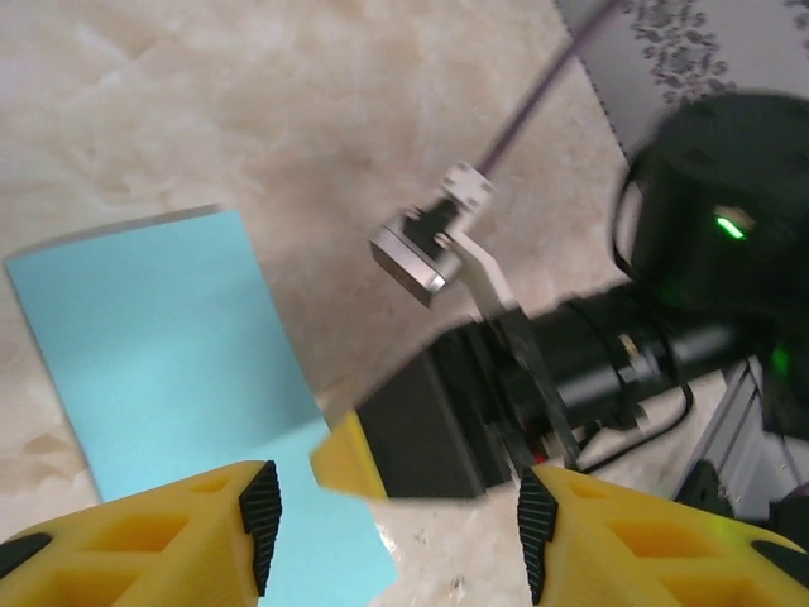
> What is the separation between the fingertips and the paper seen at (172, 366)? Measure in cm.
16.6 centimetres.
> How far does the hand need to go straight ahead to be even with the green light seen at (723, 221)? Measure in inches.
Something like 3.2 inches.
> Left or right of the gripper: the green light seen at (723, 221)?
Looks like right.
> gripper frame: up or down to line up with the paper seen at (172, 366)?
For pointing at the paper seen at (172, 366), the required vertical shift in the gripper frame is down.
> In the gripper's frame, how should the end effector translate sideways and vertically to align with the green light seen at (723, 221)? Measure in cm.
It's 10.0 centimetres to the right and 2.9 centimetres up in the gripper's frame.
